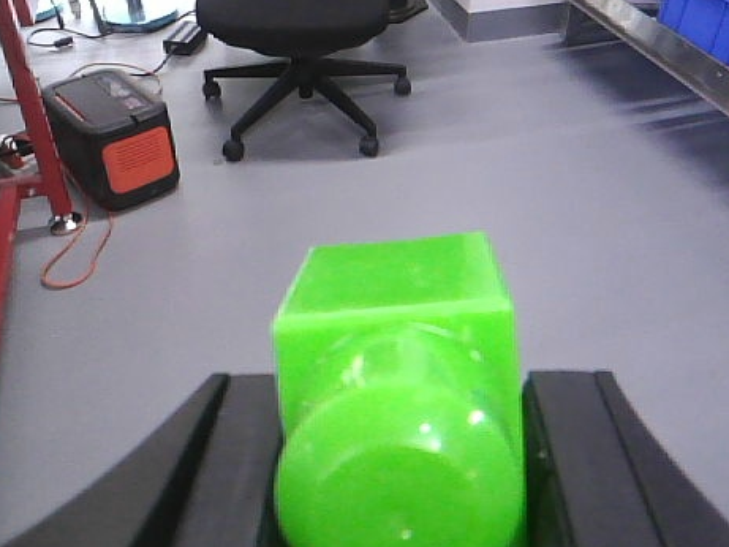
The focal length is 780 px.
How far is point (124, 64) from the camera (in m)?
2.65
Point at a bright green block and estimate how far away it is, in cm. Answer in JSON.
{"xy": [400, 482], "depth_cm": 8.3}
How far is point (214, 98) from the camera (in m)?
2.45
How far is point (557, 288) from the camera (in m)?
1.75
